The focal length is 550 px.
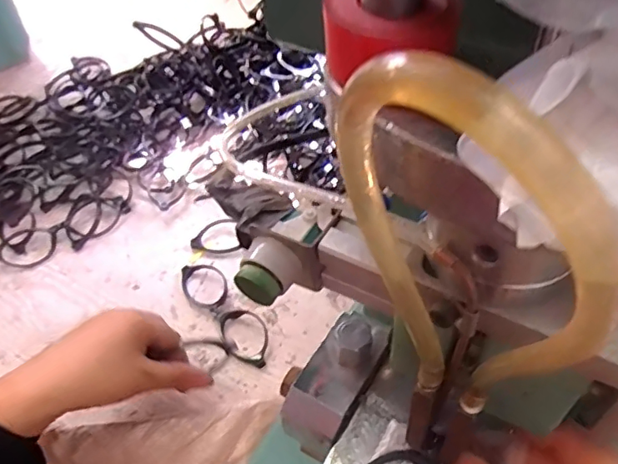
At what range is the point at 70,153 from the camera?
2.286 feet

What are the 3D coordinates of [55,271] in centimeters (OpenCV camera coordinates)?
(-26.5, 4.8, 59.9)

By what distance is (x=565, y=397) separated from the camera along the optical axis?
0.174 metres

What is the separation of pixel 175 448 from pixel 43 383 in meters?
0.118

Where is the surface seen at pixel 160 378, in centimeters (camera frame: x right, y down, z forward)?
(-11.3, 11.6, 41.9)

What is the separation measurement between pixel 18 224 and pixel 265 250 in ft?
1.619

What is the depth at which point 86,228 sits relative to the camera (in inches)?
25.28

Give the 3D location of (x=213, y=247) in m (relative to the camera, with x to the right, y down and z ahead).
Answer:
(-0.101, 0.023, 0.606)

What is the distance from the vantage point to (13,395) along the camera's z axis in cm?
36.3

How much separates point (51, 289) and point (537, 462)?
20.19 inches

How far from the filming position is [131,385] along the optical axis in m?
0.402

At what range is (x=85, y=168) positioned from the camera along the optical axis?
0.686 metres

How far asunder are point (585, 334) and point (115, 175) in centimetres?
66.0

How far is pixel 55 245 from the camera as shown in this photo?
0.624 m

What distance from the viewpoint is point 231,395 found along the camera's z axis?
19.23 inches

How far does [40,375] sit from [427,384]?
0.290m

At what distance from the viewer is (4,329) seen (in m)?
0.552

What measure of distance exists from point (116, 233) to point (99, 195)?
5.3 centimetres
